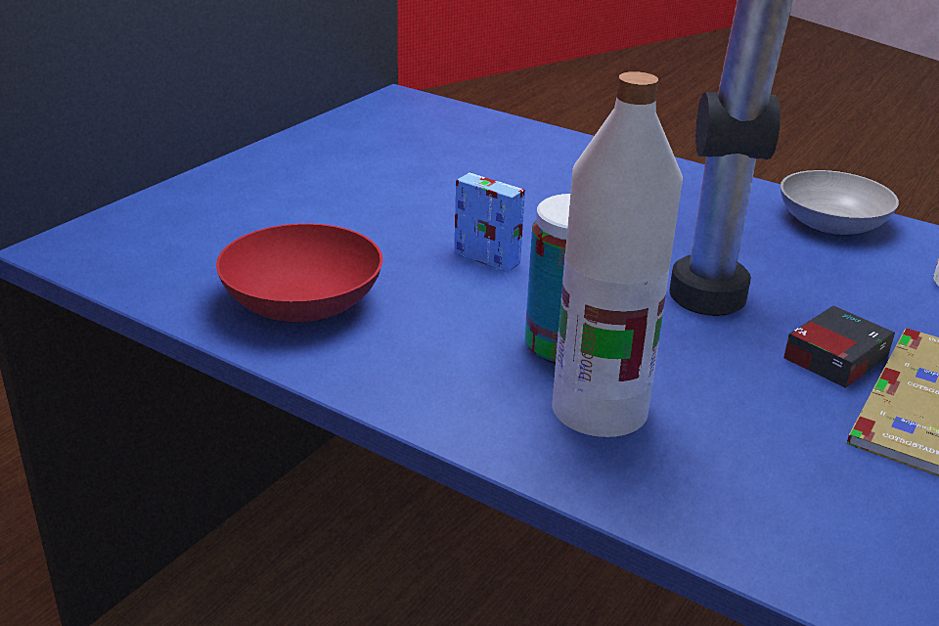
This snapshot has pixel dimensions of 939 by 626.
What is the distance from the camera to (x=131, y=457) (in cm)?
147.2

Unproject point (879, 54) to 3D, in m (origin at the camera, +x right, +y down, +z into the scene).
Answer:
(1.567, -0.988, 4.023)

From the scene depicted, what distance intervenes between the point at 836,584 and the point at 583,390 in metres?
0.254

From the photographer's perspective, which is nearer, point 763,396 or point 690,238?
point 763,396

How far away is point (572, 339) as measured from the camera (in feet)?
2.940

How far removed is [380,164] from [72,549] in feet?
2.197

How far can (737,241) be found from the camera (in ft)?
3.576

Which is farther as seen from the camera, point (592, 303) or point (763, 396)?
point (763, 396)

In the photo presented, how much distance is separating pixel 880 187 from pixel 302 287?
732 mm

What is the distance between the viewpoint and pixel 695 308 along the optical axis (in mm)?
1111

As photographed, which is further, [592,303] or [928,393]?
[928,393]

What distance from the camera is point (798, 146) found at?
3.183 meters

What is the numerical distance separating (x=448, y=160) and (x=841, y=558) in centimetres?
81.8

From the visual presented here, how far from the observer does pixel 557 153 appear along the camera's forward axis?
4.874 feet

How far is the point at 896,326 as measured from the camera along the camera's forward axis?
1.107 metres

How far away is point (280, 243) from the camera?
3.780 ft

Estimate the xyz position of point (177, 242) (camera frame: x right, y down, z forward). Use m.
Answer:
(-0.338, -0.082, 1.219)
